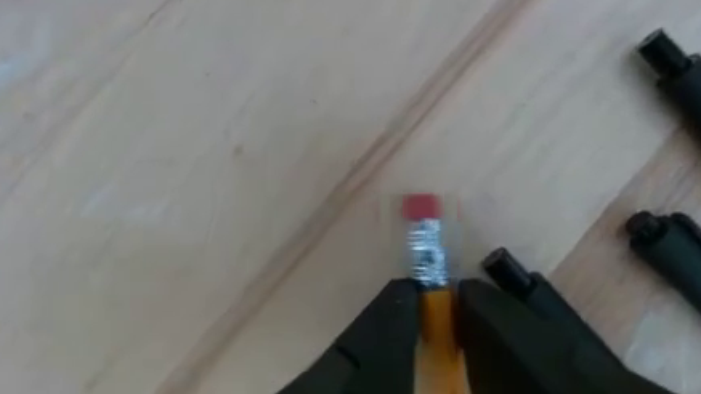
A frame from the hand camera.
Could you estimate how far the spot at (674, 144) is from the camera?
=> approx. 9.3cm
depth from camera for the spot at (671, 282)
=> approx. 9.3cm
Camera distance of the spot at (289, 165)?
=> approx. 9.2cm
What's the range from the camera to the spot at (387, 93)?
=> approx. 9.1cm
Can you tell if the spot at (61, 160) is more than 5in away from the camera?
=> no
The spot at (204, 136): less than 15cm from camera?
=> yes
